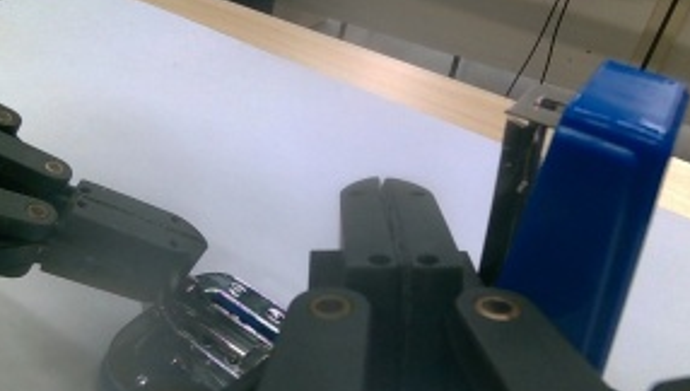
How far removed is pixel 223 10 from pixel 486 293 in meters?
0.464

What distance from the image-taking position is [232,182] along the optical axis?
25.6cm

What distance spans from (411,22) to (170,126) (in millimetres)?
1234

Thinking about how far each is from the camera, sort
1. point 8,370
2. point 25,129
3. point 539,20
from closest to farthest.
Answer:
point 8,370 → point 25,129 → point 539,20

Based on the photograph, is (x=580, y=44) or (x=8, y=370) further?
(x=580, y=44)

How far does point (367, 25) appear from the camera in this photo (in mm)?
1476

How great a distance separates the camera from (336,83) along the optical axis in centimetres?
34.3

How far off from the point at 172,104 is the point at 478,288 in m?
0.269

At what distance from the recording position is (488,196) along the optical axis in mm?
265

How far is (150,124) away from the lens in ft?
0.943

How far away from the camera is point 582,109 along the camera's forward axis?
0.066 metres

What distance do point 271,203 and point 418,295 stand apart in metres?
0.175

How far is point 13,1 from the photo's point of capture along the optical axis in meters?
0.402

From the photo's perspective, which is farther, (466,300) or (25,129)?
(25,129)

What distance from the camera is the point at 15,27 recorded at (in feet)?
1.199

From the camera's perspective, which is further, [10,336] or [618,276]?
[10,336]

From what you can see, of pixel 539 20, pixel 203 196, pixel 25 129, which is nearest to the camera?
pixel 203 196

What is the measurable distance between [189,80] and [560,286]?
299mm

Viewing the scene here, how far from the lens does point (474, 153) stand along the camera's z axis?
11.56 inches

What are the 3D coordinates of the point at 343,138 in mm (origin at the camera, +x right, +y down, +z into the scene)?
(-1, -32, 293)

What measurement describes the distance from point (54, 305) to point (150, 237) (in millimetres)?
77

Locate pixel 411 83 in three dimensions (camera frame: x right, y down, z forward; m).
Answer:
(0.050, -0.086, 0.400)

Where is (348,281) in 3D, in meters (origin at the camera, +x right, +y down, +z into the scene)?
(0.001, 0.012, 0.077)
